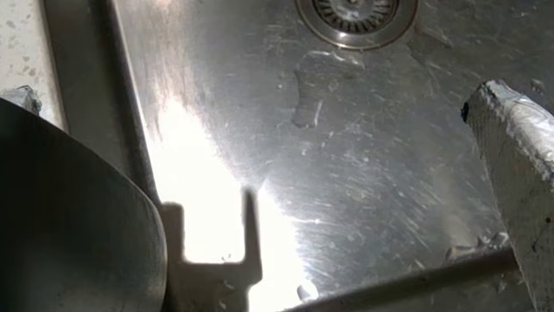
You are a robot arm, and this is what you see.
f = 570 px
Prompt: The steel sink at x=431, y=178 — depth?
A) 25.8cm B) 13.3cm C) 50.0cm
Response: C

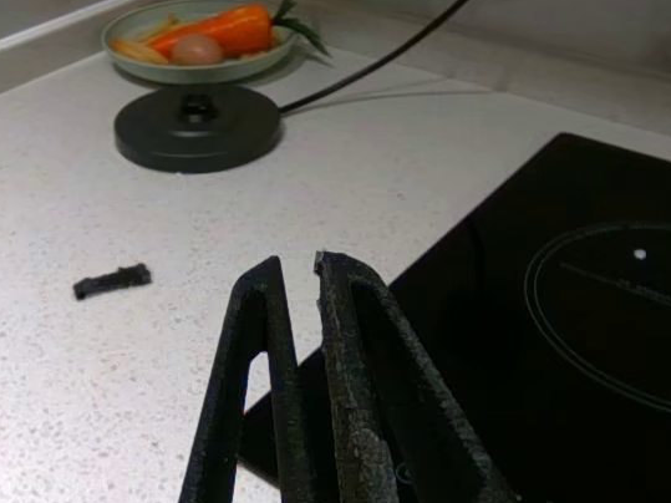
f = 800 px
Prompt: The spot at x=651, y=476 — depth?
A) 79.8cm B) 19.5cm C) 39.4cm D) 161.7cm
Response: C

